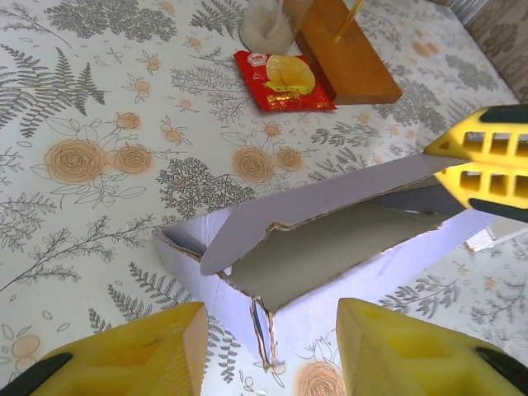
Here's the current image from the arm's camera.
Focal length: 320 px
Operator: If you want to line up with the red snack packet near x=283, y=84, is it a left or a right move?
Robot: Right!
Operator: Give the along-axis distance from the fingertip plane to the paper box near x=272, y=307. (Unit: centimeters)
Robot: 2.3 cm forward.
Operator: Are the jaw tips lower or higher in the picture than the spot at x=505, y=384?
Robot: In the picture, the jaw tips appear higher than the spot at x=505, y=384.
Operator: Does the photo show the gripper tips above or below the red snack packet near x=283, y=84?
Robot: The gripper tips appear below the red snack packet near x=283, y=84 in the photo.
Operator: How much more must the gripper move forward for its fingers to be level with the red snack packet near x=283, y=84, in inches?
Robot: 12.0 in along the approach axis.
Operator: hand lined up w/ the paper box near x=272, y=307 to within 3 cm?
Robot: Yes
